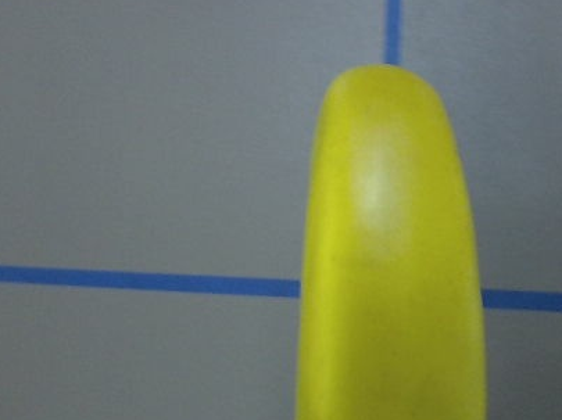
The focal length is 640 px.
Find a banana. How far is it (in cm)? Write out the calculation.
Location: (389, 395)
Edge pixels: (301, 300), (480, 304)
Apparent span = √((480 − 301)² + (304 − 300)²) = 179 px
Physical span ≈ 3.8 cm
Distance = focal length × physical span / apparent span = 640 × 3.8 / 179 = 13.6 cm
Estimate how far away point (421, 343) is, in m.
0.128
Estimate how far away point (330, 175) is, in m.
0.143
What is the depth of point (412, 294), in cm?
12.8
